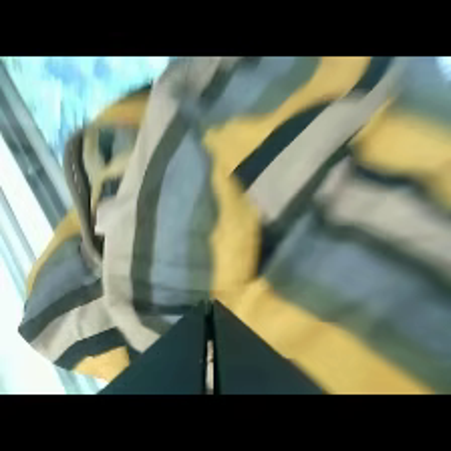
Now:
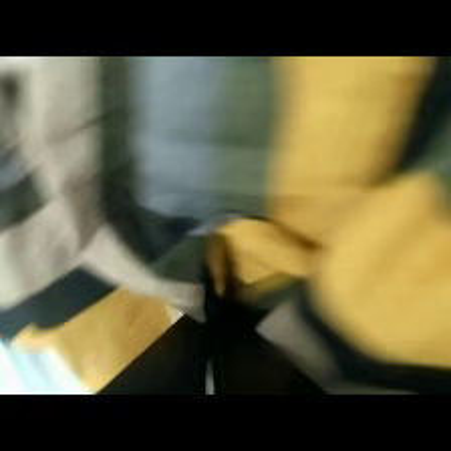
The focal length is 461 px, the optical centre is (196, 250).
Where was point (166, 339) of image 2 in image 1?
on the gripper
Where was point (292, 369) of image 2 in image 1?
on the gripper
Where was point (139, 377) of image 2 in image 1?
on the gripper
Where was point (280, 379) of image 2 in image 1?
on the gripper
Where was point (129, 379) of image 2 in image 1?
on the gripper
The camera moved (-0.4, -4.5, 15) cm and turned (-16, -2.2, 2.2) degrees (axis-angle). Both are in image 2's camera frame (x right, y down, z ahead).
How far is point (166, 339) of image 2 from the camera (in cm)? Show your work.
Same point in image 1: it moves with the camera, so can't triangulate
Depth ~ 15.1 cm
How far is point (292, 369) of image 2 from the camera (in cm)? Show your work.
Same point in image 1: it moves with the camera, so can't triangulate
Depth ~ 13.2 cm
